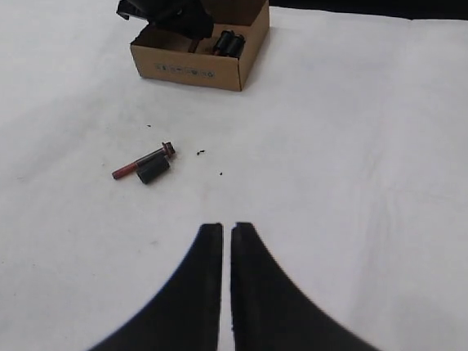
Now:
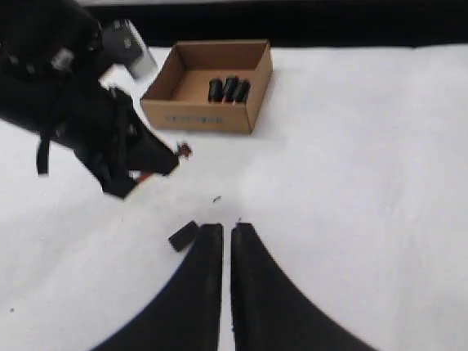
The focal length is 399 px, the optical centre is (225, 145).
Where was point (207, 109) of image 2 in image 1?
[198, 61]
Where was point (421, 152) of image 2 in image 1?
[407, 125]
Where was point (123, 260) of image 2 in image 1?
[102, 204]
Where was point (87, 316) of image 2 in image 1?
[63, 254]
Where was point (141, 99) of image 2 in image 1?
[132, 44]
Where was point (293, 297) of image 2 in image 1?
on the gripper
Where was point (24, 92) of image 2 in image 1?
moved
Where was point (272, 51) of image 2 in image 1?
[271, 8]
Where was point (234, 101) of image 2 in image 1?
[227, 56]
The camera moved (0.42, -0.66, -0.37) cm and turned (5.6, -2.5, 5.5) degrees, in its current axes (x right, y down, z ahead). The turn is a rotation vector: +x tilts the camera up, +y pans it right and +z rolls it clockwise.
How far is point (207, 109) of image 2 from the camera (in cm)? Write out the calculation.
Same point in image 1: (198, 61)
Lens distortion: small
With the camera's turn undone = (198, 61) rotated by (-5.6, 2.5, -5.5) degrees = (210, 103)
Parallax in y = 103 - 109 = -6 px, too small to triangulate
Estimated depth ≈ 49.6 cm
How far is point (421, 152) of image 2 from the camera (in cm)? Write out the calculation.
Same point in image 1: (407, 125)
Lens distortion: small
With the camera's turn undone = (407, 125) rotated by (-5.6, 2.5, -5.5) degrees = (427, 145)
Parallax in y = 145 - 152 = -7 px, too small to triangulate
Estimated depth ≈ 43.4 cm
